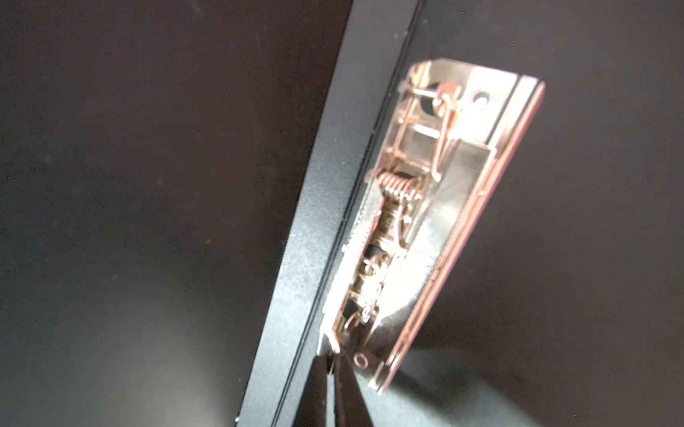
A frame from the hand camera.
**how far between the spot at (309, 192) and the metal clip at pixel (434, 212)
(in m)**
About 0.045 m, straight-line.

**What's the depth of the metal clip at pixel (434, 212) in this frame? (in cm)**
Roughly 8.3 cm from the viewpoint.

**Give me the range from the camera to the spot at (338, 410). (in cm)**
Roughly 6.7 cm from the viewpoint.

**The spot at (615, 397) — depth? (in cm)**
Roughly 6.8 cm from the viewpoint.

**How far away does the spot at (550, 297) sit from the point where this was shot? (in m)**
0.073 m.

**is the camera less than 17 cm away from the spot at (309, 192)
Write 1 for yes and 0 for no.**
1

